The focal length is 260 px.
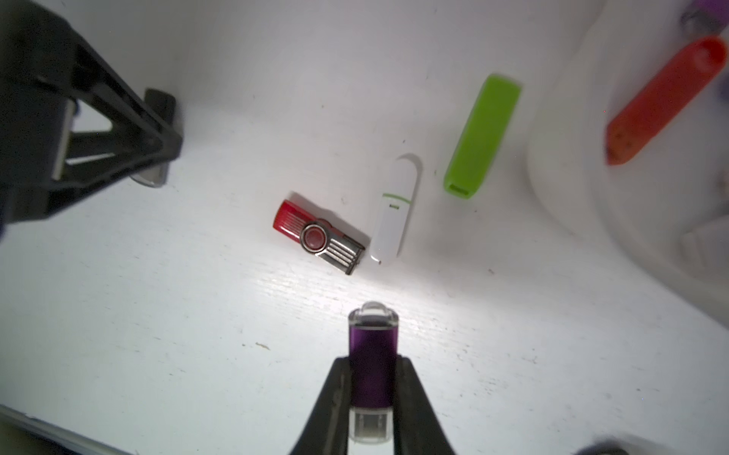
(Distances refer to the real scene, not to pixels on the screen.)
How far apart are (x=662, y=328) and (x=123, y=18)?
0.340m

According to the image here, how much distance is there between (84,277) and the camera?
0.169 metres

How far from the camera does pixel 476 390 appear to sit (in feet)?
0.508

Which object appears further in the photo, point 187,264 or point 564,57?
point 187,264

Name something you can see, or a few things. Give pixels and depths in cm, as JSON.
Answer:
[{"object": "red swivel drive", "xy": [315, 236], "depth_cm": 14.0}, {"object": "worktop", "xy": [196, 315], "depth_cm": 16.6}, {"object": "purple usb flash drive", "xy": [373, 343], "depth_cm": 8.5}, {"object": "green drive", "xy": [480, 134], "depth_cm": 13.2}, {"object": "white drive", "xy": [396, 213], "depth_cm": 14.3}]

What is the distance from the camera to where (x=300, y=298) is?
0.516 ft

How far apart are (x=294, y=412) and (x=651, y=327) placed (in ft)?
0.709

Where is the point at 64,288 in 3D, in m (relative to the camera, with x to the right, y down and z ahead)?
(-0.202, 0.039, 0.172)

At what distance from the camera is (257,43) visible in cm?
13.8

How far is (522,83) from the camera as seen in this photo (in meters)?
0.130

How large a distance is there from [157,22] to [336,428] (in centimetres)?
20.3

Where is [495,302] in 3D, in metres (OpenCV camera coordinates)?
(0.076, 0.041, 0.147)

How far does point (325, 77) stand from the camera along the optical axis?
137 millimetres

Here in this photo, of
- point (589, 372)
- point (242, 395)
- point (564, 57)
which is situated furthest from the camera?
point (242, 395)

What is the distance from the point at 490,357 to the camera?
15.1cm

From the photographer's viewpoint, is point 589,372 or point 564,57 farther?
point 589,372

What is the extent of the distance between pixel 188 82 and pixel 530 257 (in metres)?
0.212

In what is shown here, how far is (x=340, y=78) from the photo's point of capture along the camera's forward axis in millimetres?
137
